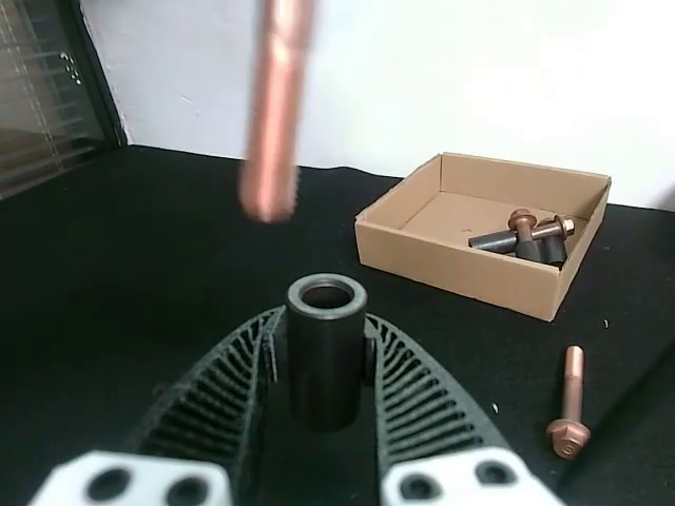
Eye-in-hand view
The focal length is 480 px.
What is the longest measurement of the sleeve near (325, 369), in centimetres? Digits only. 4.4
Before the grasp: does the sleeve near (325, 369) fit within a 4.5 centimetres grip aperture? yes
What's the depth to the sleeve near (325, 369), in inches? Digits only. 4.7
